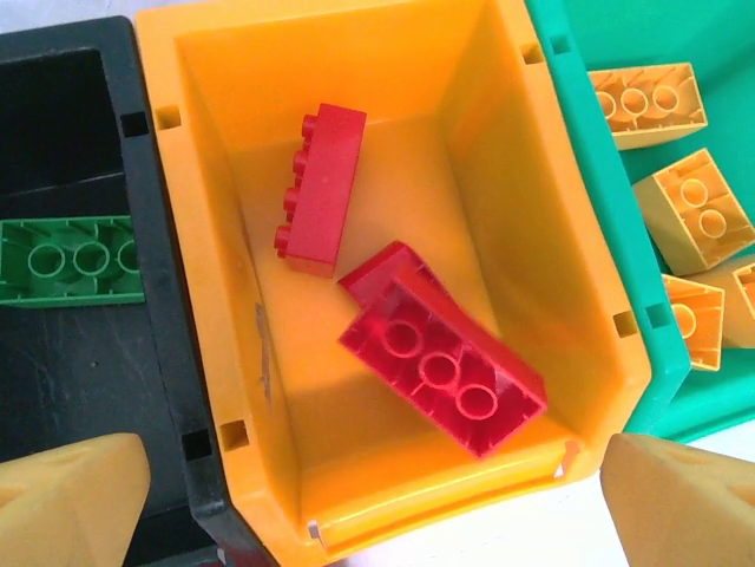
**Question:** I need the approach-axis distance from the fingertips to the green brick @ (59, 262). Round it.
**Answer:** Around 10cm to go.

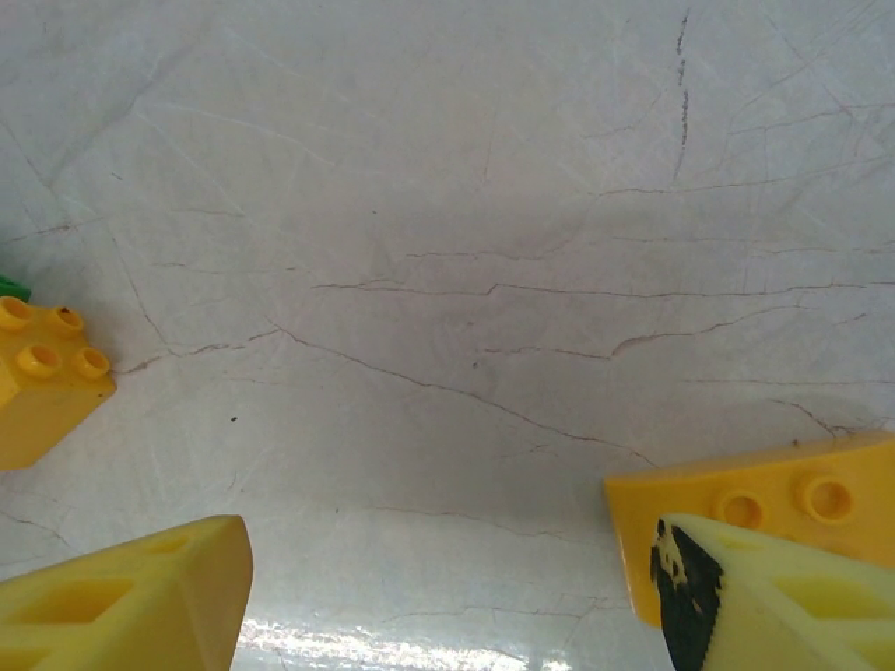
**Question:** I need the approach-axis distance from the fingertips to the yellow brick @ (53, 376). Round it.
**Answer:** Around 6cm to go.

